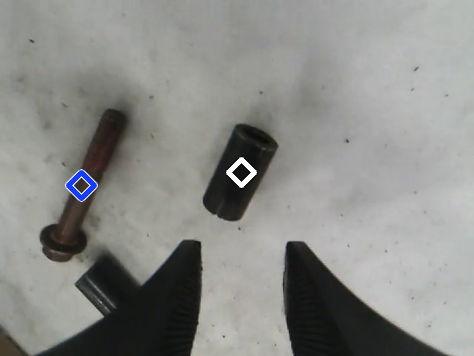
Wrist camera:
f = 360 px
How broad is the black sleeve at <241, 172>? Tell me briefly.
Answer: 17 mm or so.
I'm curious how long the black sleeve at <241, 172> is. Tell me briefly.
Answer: Around 37 mm, longest side.
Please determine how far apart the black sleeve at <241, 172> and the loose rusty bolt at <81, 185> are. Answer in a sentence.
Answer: I'd say 74 mm.
